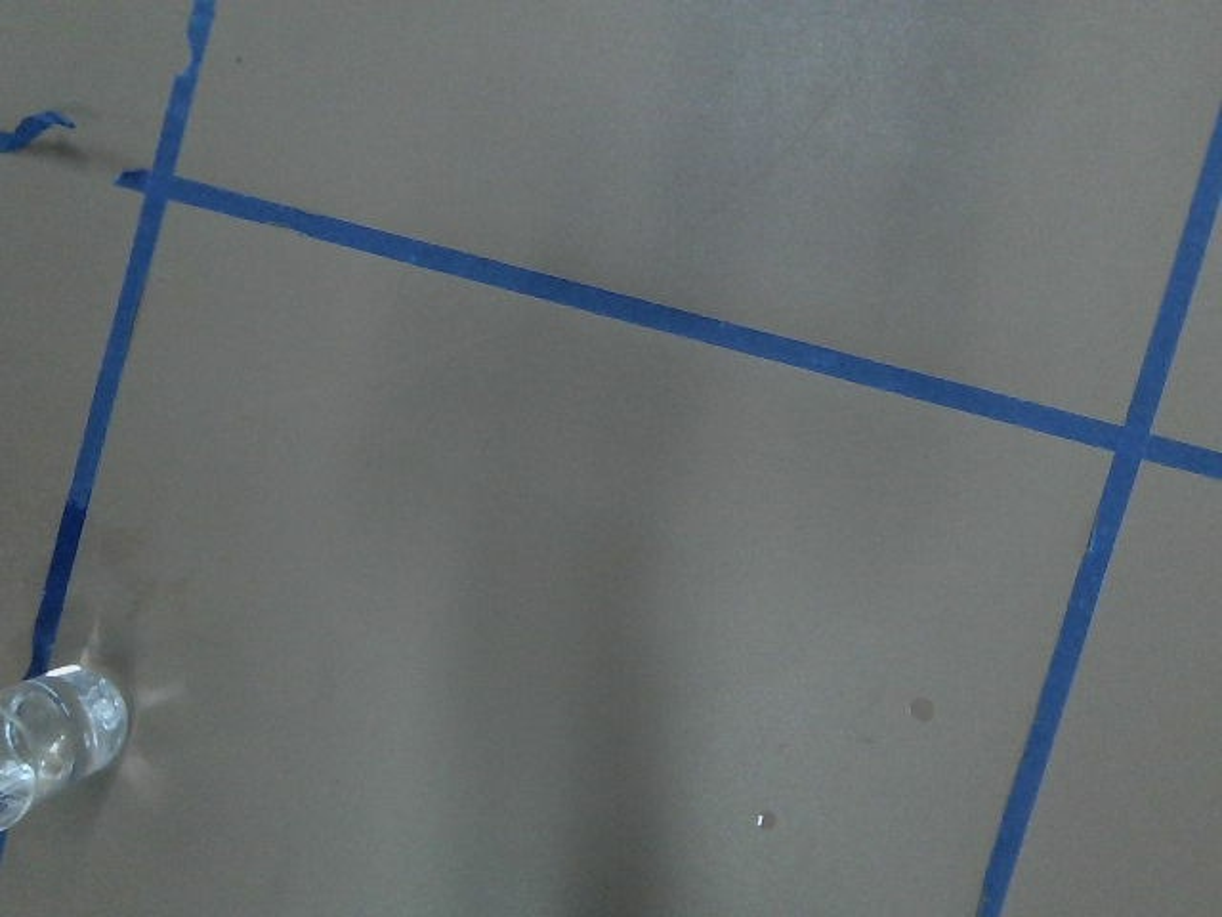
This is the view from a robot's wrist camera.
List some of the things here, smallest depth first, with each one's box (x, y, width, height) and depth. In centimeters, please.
- blue tape: [978, 111, 244, 806]; 33.6 cm
- clear glass cup: [0, 665, 128, 164]; 34.1 cm
- blue tape: [168, 178, 953, 271]; 34.6 cm
- blue tape: [27, 0, 187, 678]; 36.8 cm
- blue tape: [0, 111, 74, 42]; 37.0 cm

